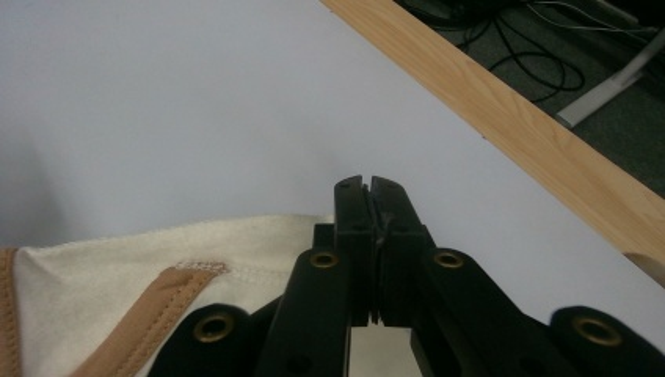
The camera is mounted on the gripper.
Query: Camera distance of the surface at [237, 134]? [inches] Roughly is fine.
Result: Roughly 10 in.
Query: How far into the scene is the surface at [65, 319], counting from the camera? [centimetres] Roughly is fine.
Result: Roughly 16 cm.
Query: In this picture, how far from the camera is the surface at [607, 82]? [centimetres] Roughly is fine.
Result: Roughly 132 cm.
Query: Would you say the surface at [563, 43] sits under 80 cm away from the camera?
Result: No.
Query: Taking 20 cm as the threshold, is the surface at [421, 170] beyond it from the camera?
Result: Yes.
